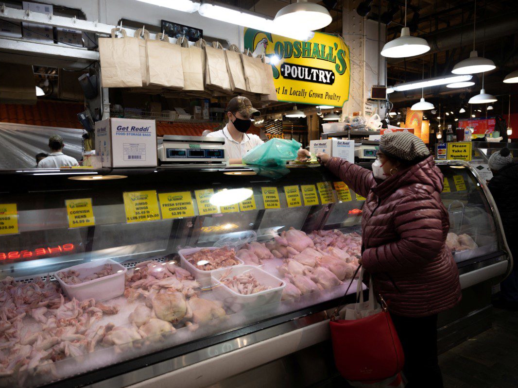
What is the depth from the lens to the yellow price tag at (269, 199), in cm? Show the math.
Edges: (271, 186), (271, 209)
Real span across the view ≈ 16.5 cm
Span in pixels = 209 − 186 = 23 px
Focal length ≈ 340 px
Depth = focal length × real span / span in pixels = 340 × 16.5 / 23 = 243.9 cm
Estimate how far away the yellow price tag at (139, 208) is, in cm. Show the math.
Edges: (124, 207), (158, 204)
Real span across the view ≈ 20.5 cm
Span in pixels = √((158 − 124)² + (207 − 204)²) = 34 px
Depth = focal length × real span / span in pixels = 340 × 20.5 / 34 = 205.0 cm
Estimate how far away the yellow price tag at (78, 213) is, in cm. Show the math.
Edges: (78, 199), (82, 227)
Real span across the view ≈ 16.0 cm
Span in pixels = √((82 − 78)² + (227 − 199)²) = 28 px
Depth = focal length × real span / span in pixels = 340 × 16.0 / 28 = 194.3 cm
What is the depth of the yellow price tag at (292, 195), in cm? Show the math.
Edges: (291, 185), (295, 207)
Real span across the view ≈ 17.1 cm
Span in pixels = √((295 − 291)² + (207 − 185)²) = 22 px
Depth = focal length × real span / span in pixels = 340 × 17.1 / 22 = 264.3 cm
